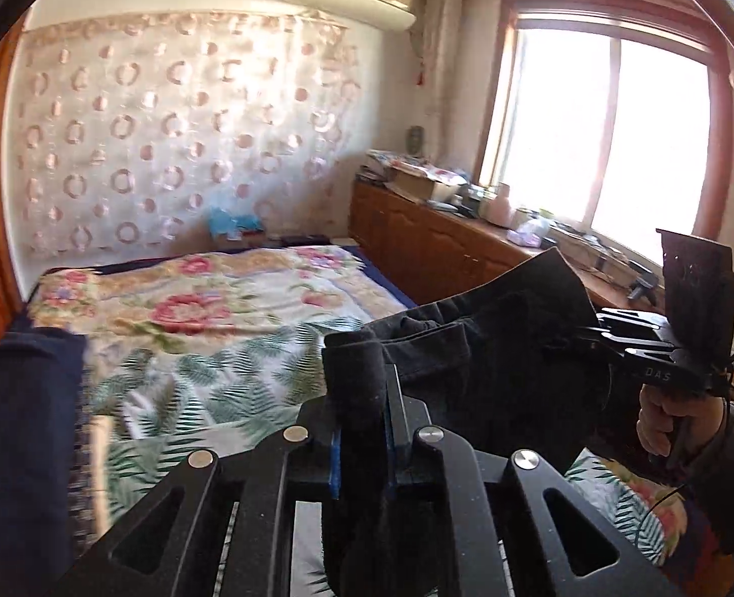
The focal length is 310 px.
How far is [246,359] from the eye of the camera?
714mm

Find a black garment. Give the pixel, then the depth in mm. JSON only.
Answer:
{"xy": [498, 359], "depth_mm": 141}

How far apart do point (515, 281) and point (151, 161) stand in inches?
72.91

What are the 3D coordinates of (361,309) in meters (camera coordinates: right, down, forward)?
(-0.019, 0.036, 1.054)

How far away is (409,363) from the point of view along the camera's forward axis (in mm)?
136

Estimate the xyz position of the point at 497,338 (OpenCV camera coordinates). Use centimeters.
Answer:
(6.6, 2.0, 14.8)

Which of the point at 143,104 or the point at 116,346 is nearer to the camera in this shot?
the point at 116,346

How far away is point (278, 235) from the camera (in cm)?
190.8

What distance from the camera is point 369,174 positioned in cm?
203.4

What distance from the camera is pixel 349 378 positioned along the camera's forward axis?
88 millimetres

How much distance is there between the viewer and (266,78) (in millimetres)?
1427

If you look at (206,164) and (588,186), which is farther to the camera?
(206,164)

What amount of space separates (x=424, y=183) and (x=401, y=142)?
2.422 ft

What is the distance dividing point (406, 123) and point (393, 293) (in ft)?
5.166

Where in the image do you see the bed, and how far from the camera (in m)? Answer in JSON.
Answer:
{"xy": [211, 313], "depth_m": 0.865}

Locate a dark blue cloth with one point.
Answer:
[24,439]

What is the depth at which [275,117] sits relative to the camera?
1584 millimetres

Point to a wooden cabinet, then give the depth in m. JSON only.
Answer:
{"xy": [448, 258], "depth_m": 1.578}

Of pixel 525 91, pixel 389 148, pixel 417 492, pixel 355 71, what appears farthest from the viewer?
pixel 389 148

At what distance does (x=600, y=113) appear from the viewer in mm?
1096

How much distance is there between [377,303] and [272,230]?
3.726ft
